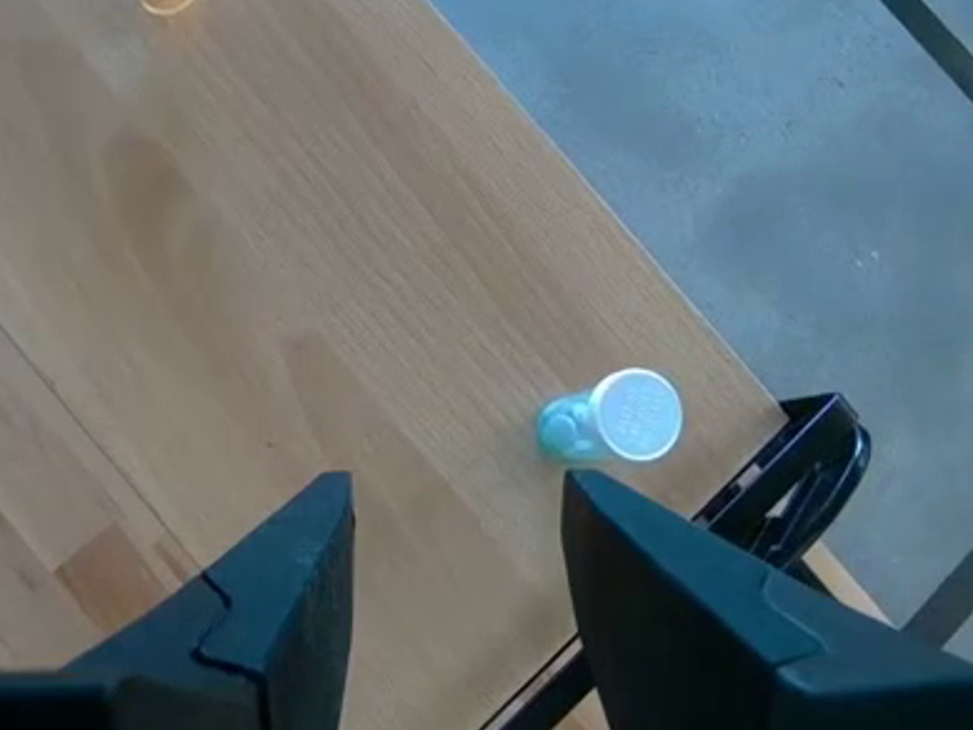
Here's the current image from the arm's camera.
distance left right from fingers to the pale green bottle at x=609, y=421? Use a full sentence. The lateral shift required before the jaws line up with the pale green bottle at x=609, y=421 is 4.9 cm to the right.
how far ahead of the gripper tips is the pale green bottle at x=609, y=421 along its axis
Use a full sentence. The pale green bottle at x=609, y=421 lies ahead of the gripper tips, along the gripper axis, by 11.2 cm.
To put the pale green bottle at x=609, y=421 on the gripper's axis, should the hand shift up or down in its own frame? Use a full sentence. In the gripper frame, pointing straight at the pale green bottle at x=609, y=421 requires the gripper to move down.
